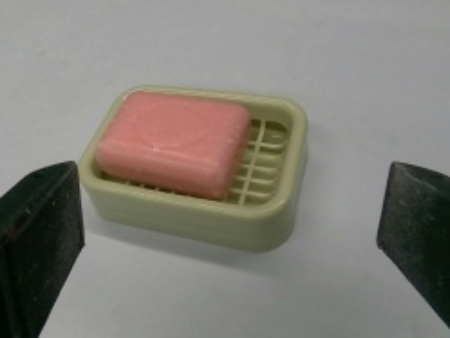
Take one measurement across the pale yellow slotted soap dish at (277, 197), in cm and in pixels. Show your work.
Actual size ≈ 12.3 cm
Opposite edges: (89, 144), (301, 180)
Apparent size = √((301 - 89)² + (180 - 144)²) = 215 px
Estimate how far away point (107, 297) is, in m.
0.208
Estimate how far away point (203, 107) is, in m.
0.218
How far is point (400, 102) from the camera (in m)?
0.256
